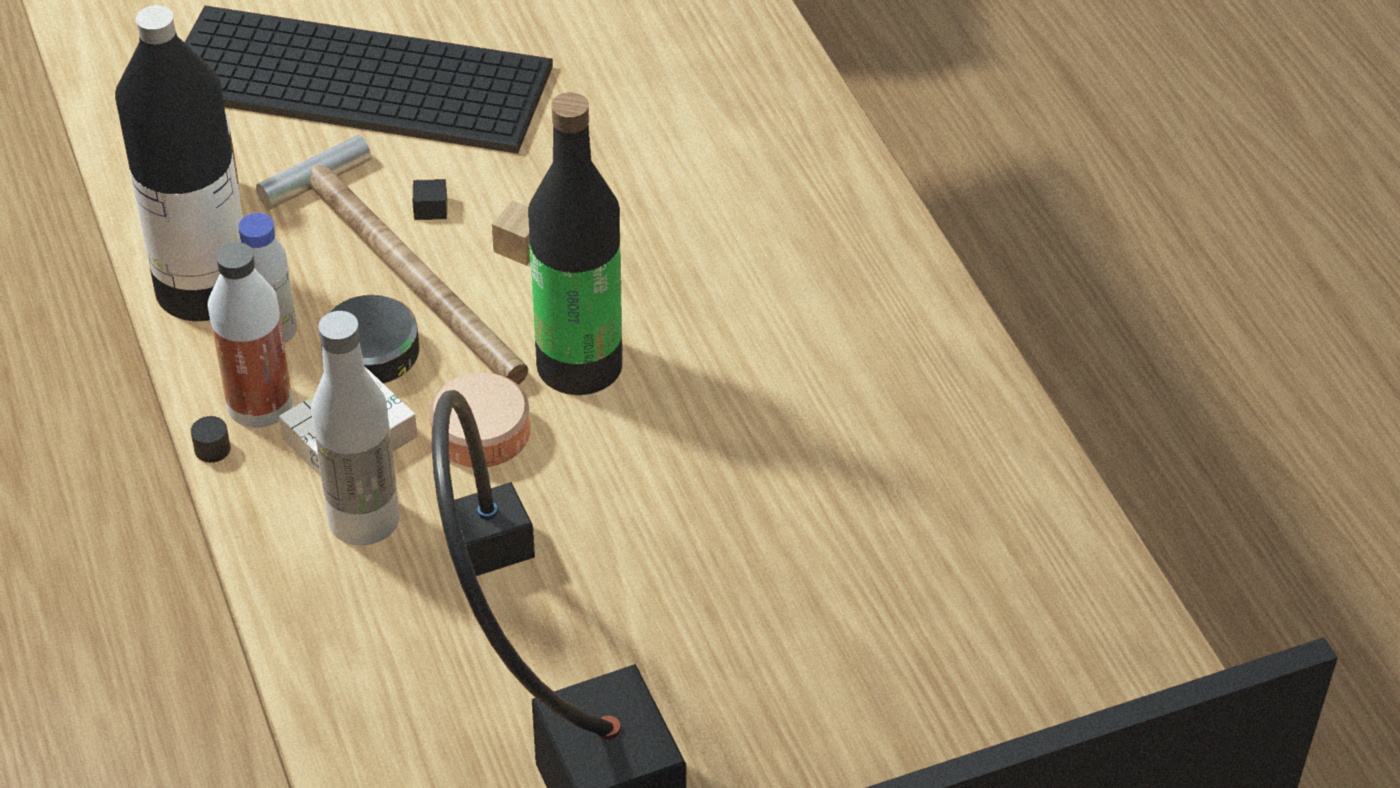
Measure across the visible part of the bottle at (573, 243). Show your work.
Actual size ≈ 7.4 cm
Edges: (530, 244), (620, 242)
Apparent size = √((620 − 530)² + (244 − 242)²) = 90 px
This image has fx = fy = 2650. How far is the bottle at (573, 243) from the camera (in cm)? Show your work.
Depth = focal length × actual size ÷ apparent size = 2650 × 7.4 ÷ 90 = 217.9 cm
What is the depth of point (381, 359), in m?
2.287
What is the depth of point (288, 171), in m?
2.456
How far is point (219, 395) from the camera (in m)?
2.302
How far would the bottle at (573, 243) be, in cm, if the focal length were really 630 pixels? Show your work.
Depth = focal length × actual size ÷ apparent size = 630 × 7.4 ÷ 90 = 51.8 cm
